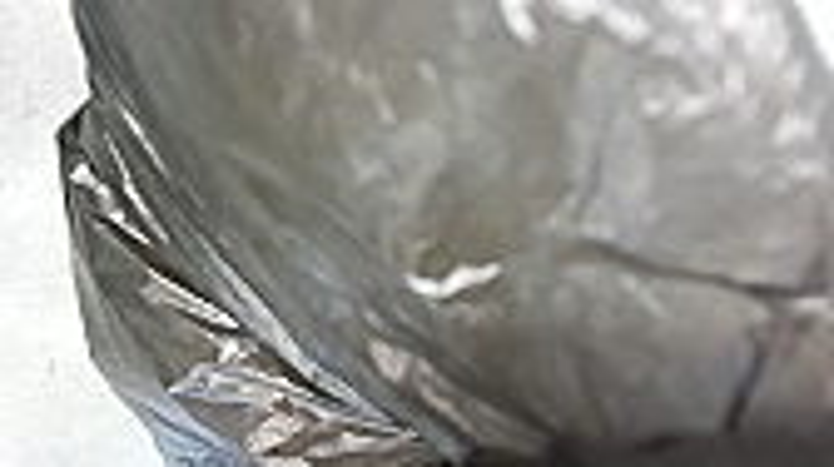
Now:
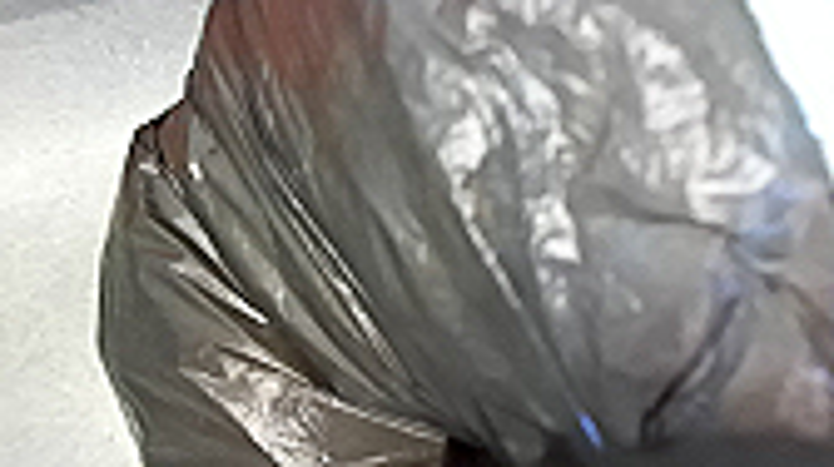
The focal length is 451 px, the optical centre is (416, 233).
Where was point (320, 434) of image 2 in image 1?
out of view
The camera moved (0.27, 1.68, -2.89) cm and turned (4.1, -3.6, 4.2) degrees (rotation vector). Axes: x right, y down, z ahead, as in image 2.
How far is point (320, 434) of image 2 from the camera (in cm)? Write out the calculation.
In image 1: out of view, so can't triangulate
Depth: about 14.8 cm
